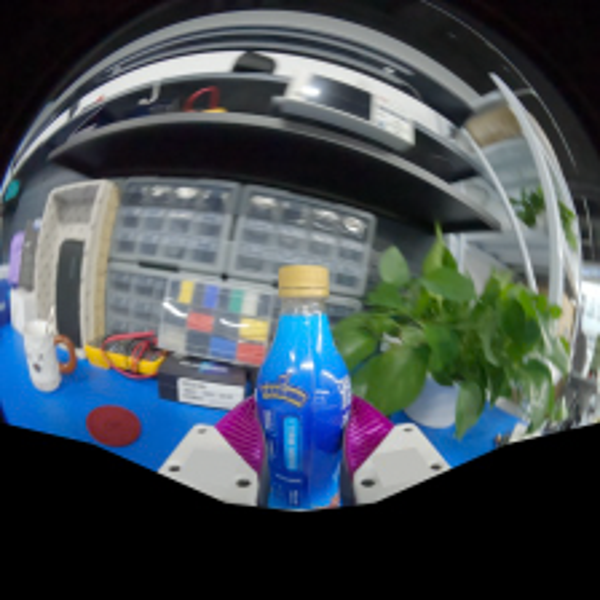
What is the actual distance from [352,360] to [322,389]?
22.2 cm

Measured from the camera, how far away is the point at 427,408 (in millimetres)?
331

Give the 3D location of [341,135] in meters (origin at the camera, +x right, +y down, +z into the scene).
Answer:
(0.061, -0.248, 0.288)

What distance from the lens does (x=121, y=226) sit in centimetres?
36.5

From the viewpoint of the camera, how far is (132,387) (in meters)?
0.29

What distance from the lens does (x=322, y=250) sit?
45.6cm

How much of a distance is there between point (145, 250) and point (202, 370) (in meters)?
0.27

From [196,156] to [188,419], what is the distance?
48.5 cm

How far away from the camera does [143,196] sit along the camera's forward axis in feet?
1.21

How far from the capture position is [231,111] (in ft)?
1.40

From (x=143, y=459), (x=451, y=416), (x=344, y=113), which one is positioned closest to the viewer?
(x=143, y=459)

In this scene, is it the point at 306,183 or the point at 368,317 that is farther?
the point at 306,183

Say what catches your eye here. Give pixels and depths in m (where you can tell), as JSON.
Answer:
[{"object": "red round lid", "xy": [111, 421]}, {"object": "blue plastic bottle", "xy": [304, 376], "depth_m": 0.096}, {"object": "white bottle", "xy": [36, 344]}, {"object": "leafy green plant", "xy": [462, 336]}]

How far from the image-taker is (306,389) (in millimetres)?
94

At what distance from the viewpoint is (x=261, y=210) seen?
418 millimetres

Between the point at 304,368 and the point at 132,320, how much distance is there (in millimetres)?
473

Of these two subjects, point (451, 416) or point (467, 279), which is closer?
point (467, 279)

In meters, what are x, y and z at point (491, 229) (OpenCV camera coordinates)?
(0.454, -0.167, 0.396)
